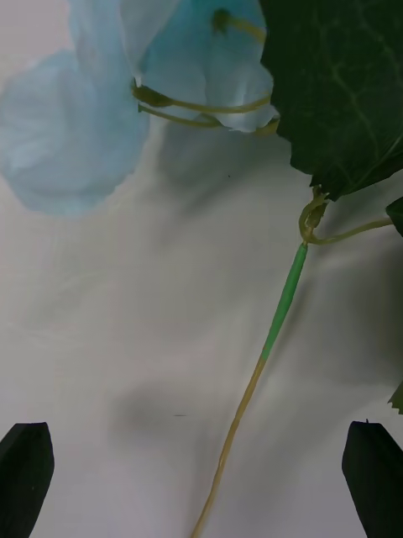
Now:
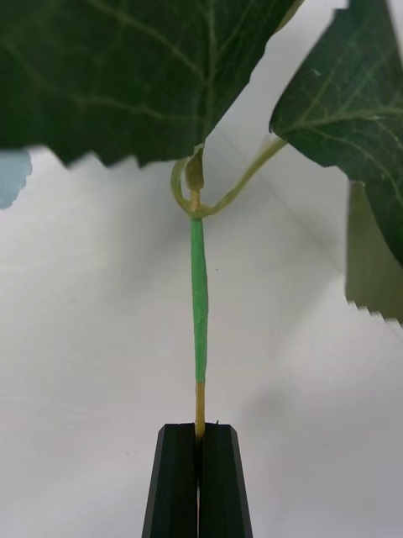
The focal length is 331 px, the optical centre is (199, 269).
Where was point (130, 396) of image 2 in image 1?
[113, 328]
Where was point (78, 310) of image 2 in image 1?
[55, 222]
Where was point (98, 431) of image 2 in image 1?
[74, 366]
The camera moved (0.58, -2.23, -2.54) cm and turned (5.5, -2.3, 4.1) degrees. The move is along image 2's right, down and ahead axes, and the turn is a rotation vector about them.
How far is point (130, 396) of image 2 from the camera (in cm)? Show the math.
Same point in image 1: (113, 328)
Lens distortion: small
With the camera's turn undone = (113, 328) rotated by (-5.5, 2.3, -4.1) degrees = (131, 366)
Shift in y = 366 - 396 = -30 px
Pixels from centre = 366 - 269 = 97 px
Depth = (focal length * move down - pixels from centre * move ahead) / shift = (331 * (-2.23) - 97 * (-2.54)) / (-30) = (-738.13 - (-246.38)) / (-30) = -491.75 / (-30) = 16.4 cm
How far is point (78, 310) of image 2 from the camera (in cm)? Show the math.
Same point in image 1: (55, 222)
Lens distortion: small
With the camera's turn undone = (55, 222) rotated by (-5.5, 2.3, -4.1) degrees = (70, 264)
Shift in y = 264 - 310 = -46 px
Pixels from centre = 264 - 269 = -5 px
Depth = (focal length * move down - pixels from centre * move ahead) / shift = (331 * (-2.23) - (-5) * (-2.54)) / (-46) = (-738.13 - 12.7) / (-46) = -750.83 / (-46) = 16.3 cm
